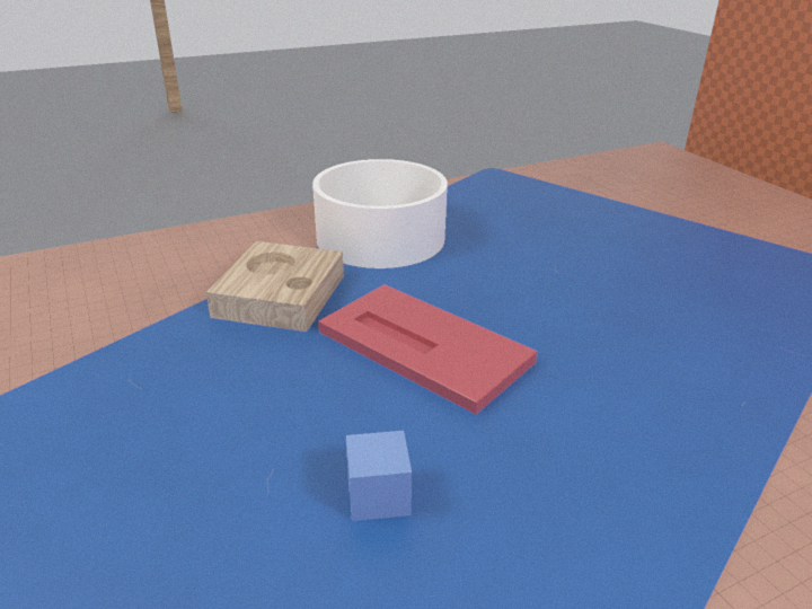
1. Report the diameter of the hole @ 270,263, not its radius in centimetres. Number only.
3.5
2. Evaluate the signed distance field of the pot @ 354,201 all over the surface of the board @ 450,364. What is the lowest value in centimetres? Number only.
4.1
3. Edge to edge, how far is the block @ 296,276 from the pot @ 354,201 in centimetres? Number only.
1.7
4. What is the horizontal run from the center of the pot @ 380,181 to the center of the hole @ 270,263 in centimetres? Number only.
11.5
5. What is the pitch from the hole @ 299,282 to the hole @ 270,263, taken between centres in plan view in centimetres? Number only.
3.7
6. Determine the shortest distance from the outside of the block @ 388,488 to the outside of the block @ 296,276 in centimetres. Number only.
13.5
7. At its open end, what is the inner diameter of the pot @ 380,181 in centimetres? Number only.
9.9
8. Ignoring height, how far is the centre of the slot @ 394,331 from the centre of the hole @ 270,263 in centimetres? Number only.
11.4
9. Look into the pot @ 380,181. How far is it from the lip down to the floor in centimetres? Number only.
4.6
